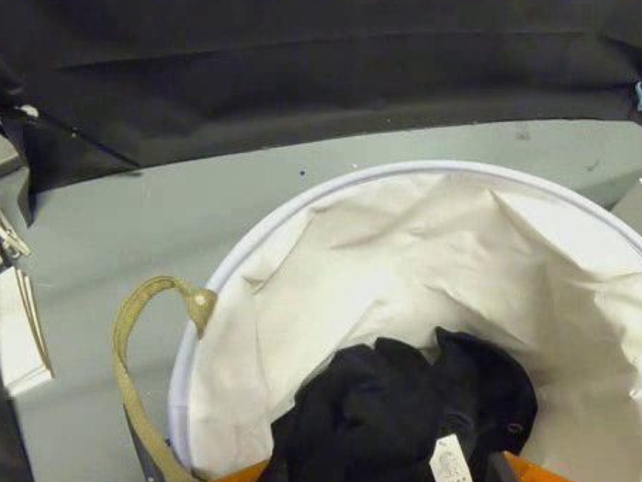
Does the camera see the spot at pixel (101, 61) at a greater distance than the spot at pixel (257, 197)? Reply YES or NO.
NO

distance from the spot at pixel (20, 370) to the spot at pixel (291, 153) in centimeters? Just the number.
71.6

Of the spot at pixel (20, 370) and the spot at pixel (277, 138), which lies nearer to the camera?
spot at pixel (20, 370)

I need to know which is nearer the camera, the spot at pixel (291, 153) or the spot at pixel (71, 338).
spot at pixel (71, 338)

How far away from the viewer does the spot at pixel (200, 131) sit in centimeters? Just the number.
88.4

